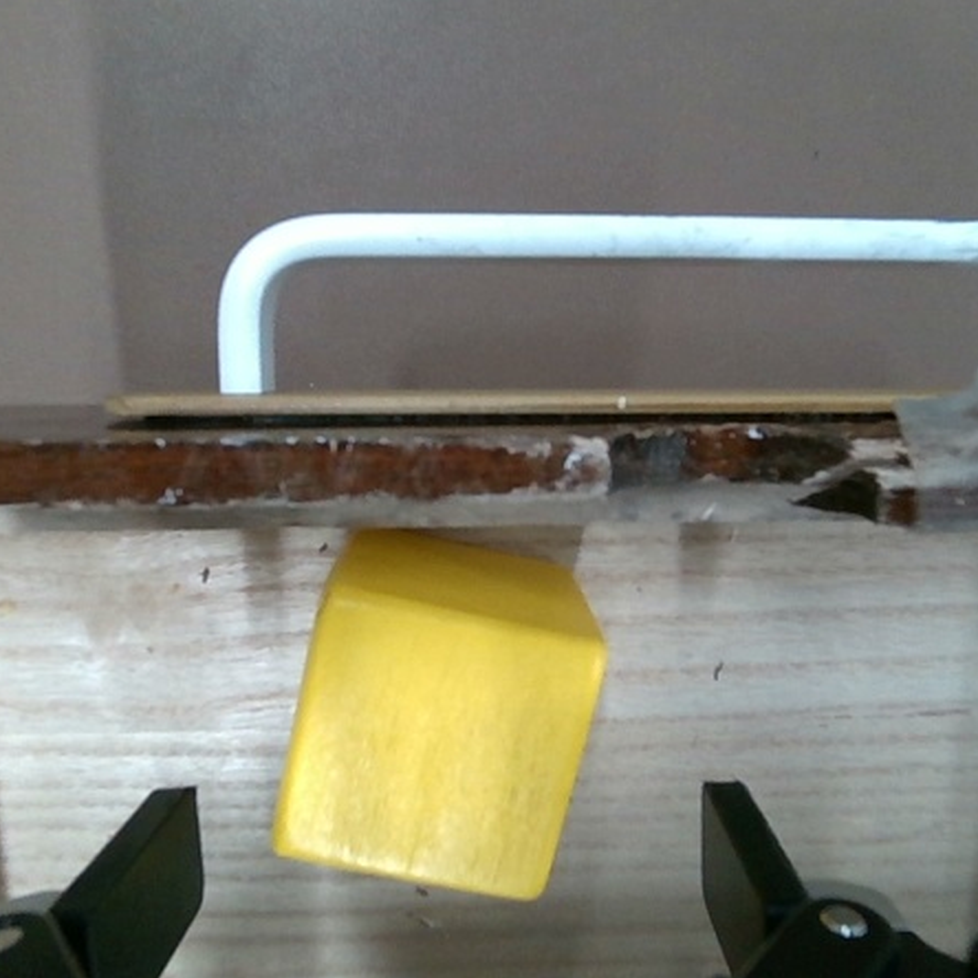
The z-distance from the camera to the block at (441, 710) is 0.141 meters.
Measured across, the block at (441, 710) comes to 0.049 meters.
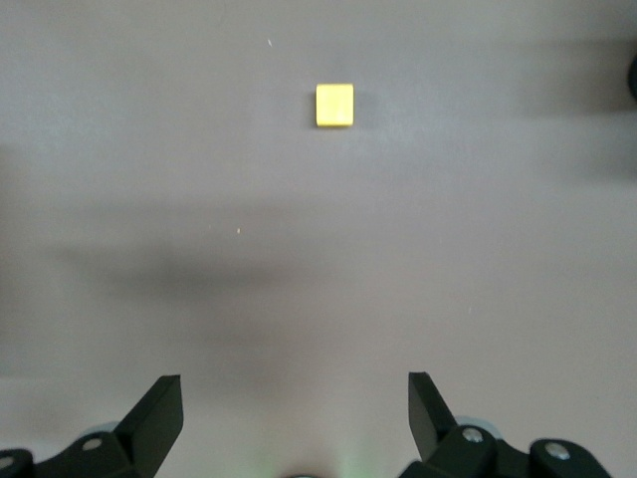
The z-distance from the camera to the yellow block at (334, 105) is 0.512 meters.
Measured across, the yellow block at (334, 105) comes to 0.052 meters.
